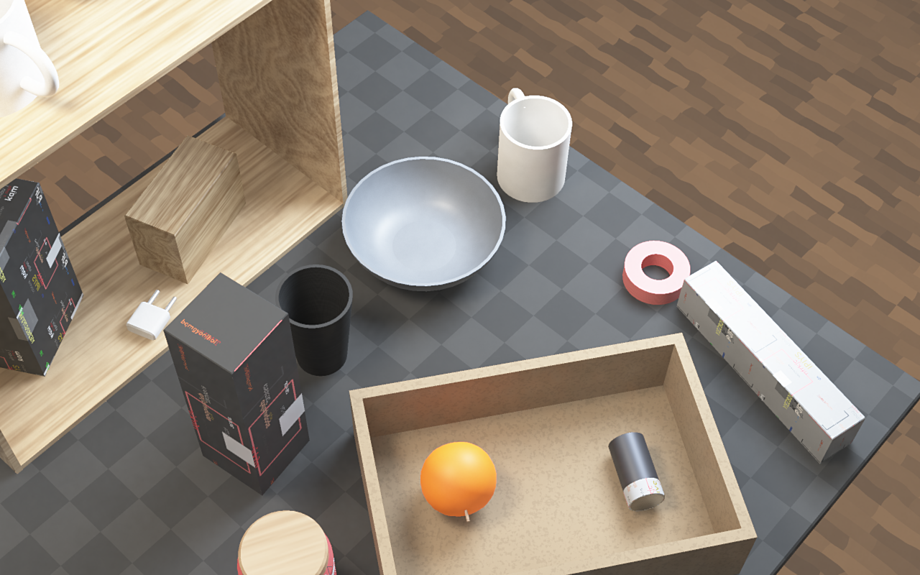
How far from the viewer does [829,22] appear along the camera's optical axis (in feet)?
8.143

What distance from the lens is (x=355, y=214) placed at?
50.51 inches

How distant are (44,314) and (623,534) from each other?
0.553 m

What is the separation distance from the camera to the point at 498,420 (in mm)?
1184

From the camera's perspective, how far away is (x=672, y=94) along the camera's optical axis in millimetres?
2368

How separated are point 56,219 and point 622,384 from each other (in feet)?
4.296

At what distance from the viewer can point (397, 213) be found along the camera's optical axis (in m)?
1.314

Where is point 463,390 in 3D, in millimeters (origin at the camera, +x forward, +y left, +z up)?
(1138, -3, -91)

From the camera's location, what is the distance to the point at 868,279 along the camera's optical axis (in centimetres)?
213.6

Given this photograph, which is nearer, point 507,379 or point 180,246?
point 507,379

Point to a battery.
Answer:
[636,471]

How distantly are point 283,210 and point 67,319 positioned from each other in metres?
0.238

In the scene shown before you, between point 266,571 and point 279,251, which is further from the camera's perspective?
point 279,251

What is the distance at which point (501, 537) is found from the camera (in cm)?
111.7

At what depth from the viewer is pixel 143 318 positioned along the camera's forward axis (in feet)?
4.007

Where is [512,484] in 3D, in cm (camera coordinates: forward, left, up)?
(114.7, -4.7, -17.5)

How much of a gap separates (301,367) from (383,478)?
0.459 feet

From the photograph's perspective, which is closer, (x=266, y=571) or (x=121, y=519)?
(x=266, y=571)

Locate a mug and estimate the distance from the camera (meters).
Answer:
(21,60), 0.937 meters
